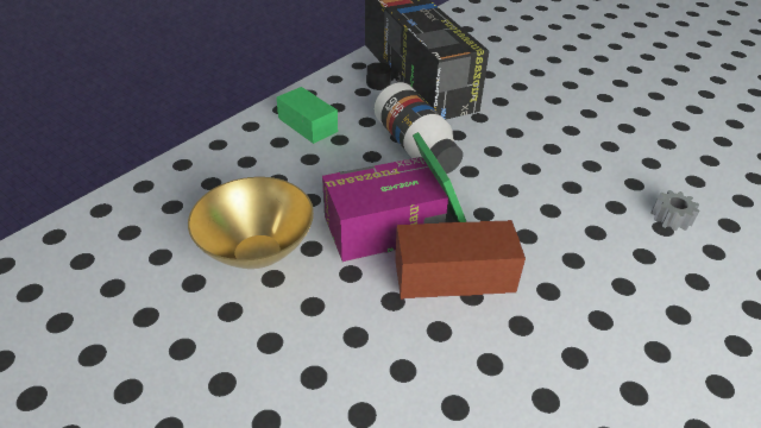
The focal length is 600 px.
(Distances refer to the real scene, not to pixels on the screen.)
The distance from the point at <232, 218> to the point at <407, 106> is 19 centimetres.
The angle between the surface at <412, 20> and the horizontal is 0°.
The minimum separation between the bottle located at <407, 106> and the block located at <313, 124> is 4 centimetres.
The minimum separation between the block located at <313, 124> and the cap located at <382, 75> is 8 centimetres.
